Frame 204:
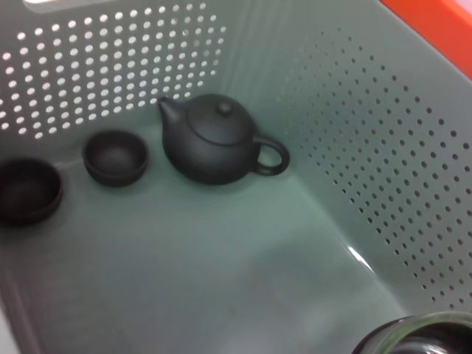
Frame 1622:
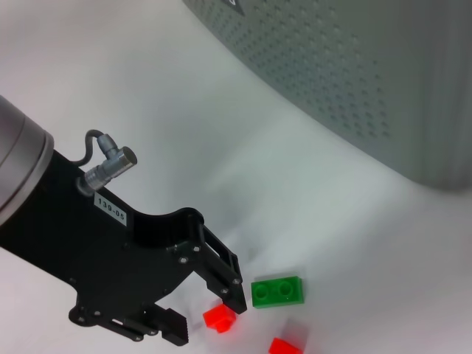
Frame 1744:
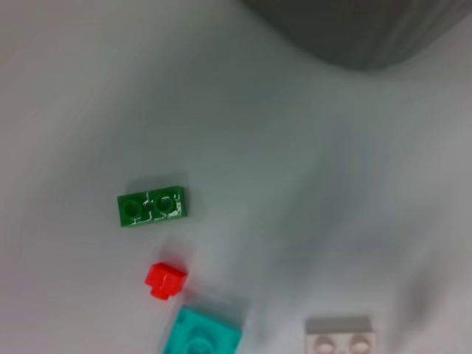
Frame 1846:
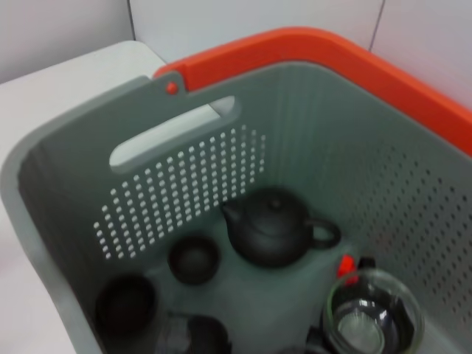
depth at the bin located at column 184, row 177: 14.5 in
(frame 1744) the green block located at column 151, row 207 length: 1.3 in
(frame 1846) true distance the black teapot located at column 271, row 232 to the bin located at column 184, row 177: 3.5 in
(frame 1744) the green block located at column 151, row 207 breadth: 0.6 in
